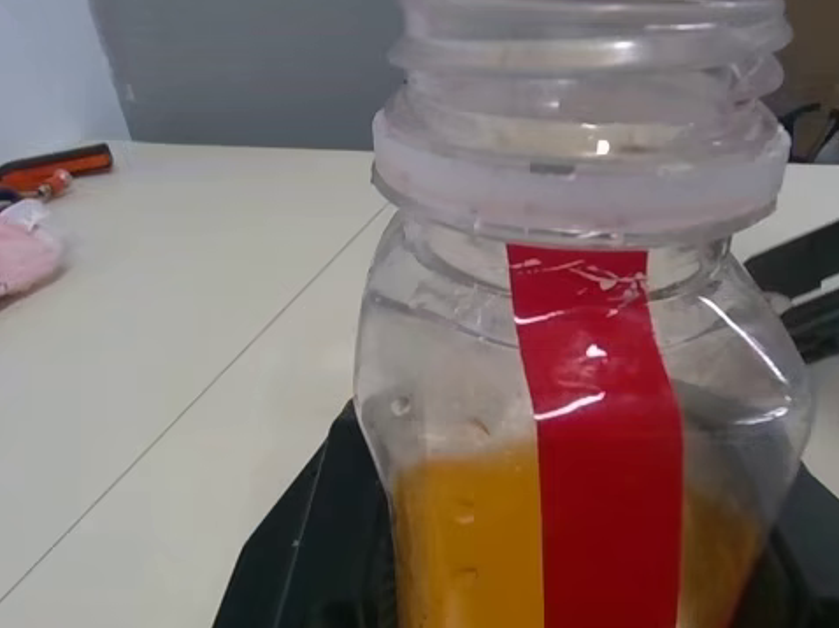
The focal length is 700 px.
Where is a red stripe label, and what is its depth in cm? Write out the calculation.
Location: (604, 406)
Opposite edges: (541, 504), (681, 494)
Apparent span = sqrt((681 - 541)^2 + (504 - 494)^2) = 140 px
Physical span: about 1.2 cm
Distance from the camera = focal length * physical span / apparent span = 700 * 1.2 / 140 = 6.0 cm
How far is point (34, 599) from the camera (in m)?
0.232
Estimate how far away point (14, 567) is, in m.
0.244
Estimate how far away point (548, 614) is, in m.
0.061
